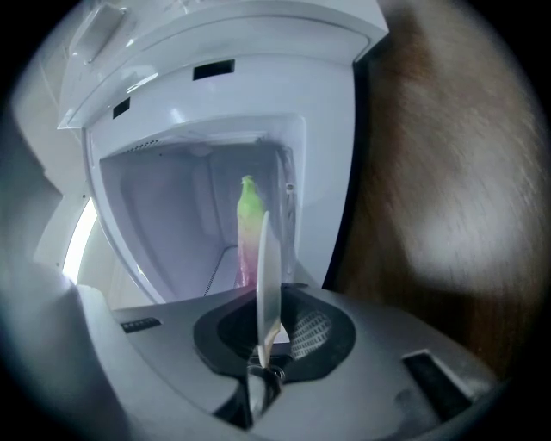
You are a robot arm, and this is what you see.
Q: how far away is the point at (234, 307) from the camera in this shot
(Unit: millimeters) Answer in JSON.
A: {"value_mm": 66}
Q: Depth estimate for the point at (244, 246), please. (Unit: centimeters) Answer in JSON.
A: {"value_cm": 11.9}
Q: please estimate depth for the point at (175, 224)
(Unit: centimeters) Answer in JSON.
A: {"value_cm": 18.6}
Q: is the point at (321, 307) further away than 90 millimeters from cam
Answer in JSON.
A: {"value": false}
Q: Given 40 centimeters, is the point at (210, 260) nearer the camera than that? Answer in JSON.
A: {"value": true}
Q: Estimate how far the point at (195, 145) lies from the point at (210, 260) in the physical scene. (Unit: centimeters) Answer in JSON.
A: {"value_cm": 26.5}
